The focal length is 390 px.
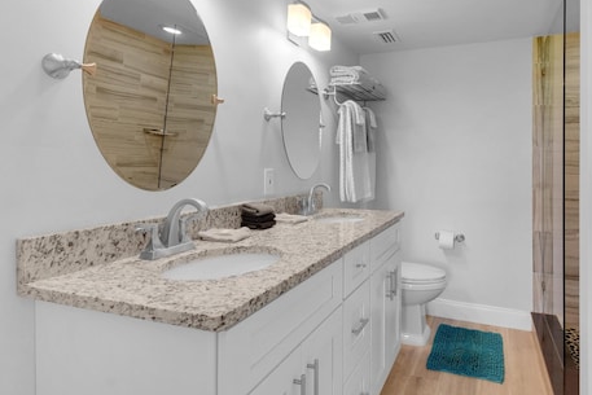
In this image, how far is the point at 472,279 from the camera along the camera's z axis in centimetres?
295

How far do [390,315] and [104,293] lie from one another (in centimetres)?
154

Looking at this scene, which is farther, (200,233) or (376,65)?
(376,65)

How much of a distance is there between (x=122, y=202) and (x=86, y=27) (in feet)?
1.75

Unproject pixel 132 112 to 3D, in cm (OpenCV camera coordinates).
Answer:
(-53, -29, 134)

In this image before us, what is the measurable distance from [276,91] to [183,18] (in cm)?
71

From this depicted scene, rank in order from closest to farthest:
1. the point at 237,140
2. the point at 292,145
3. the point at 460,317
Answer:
the point at 237,140
the point at 292,145
the point at 460,317

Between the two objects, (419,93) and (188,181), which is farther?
(419,93)

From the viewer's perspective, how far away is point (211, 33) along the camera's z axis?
64.6 inches

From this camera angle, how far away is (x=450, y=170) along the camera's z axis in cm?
298

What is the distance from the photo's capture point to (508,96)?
272cm

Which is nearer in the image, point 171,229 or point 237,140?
point 171,229

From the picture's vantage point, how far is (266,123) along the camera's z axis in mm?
2027

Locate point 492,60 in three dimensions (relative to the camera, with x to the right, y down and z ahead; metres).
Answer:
(1.51, -1.06, 2.76)

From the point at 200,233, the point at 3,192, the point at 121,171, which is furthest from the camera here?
the point at 200,233

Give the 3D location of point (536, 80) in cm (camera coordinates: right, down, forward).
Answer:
(176, -85, 259)

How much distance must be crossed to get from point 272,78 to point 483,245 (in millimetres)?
2058

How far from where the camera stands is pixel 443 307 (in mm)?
3043

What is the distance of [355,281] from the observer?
1.56 m

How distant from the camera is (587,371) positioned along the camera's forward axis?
1.25 meters

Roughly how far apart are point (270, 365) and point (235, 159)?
41.1 inches

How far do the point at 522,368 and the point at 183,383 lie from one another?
2.19 m

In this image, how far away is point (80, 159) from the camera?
1.20 m
